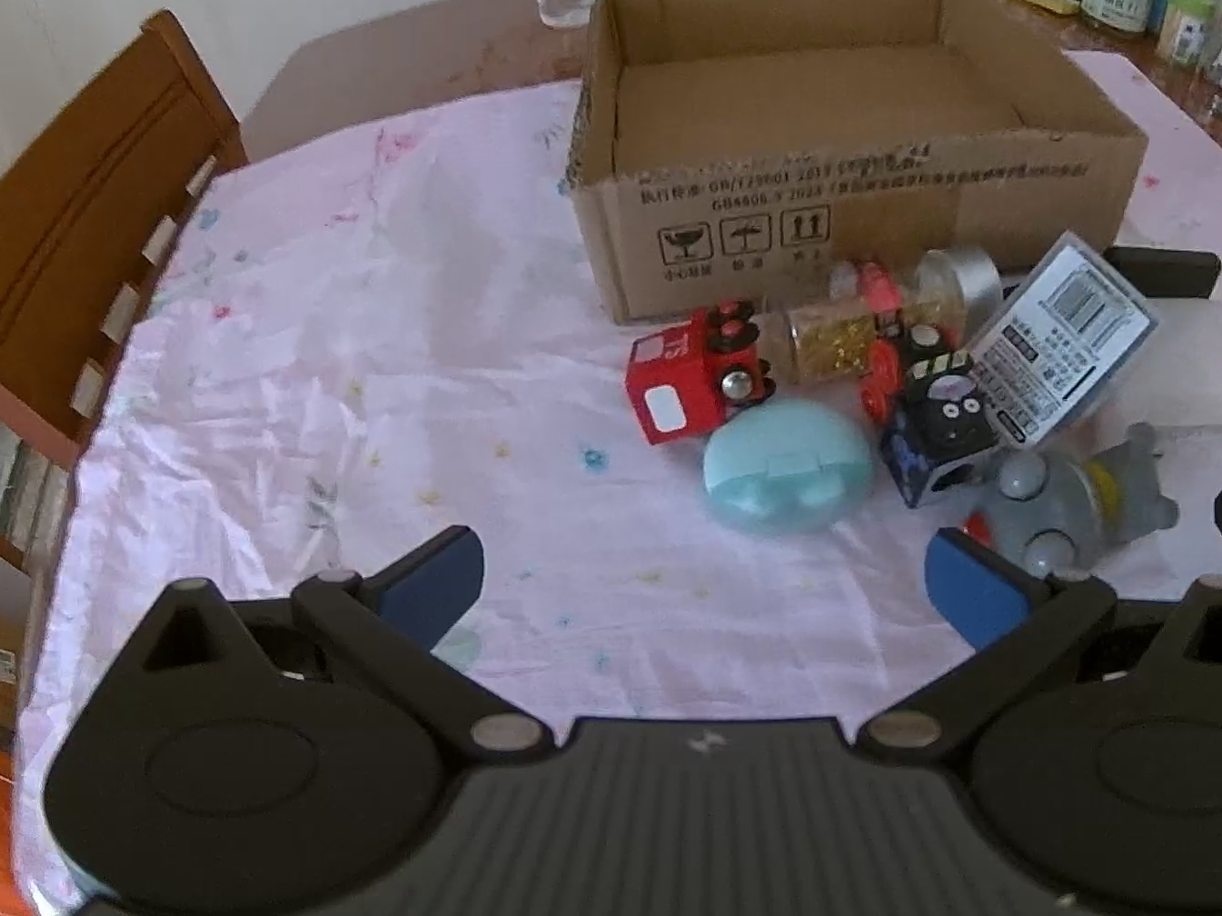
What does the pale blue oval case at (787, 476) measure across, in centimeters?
Approximately 5.8 centimeters
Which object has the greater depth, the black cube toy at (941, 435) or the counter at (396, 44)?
The counter
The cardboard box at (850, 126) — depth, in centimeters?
Approximately 36.1 centimeters
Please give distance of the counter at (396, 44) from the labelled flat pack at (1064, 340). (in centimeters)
Approximately 61.2 centimeters
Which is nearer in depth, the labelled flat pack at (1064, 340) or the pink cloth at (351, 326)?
The labelled flat pack
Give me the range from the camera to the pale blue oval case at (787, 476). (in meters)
Approximately 0.222 meters
